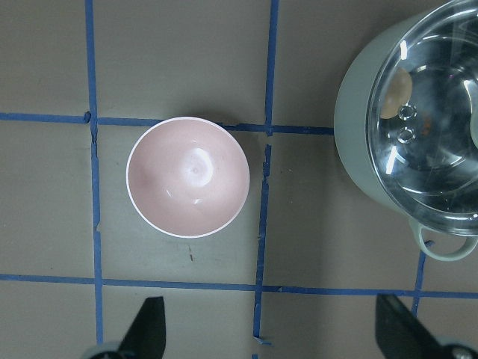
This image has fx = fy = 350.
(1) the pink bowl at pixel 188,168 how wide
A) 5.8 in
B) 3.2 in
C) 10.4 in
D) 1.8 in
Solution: A) 5.8 in
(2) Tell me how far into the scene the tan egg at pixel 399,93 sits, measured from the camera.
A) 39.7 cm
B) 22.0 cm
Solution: A) 39.7 cm
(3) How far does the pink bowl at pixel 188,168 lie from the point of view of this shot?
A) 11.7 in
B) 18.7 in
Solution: B) 18.7 in
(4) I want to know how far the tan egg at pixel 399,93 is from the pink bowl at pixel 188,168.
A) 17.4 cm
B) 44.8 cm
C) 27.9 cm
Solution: C) 27.9 cm
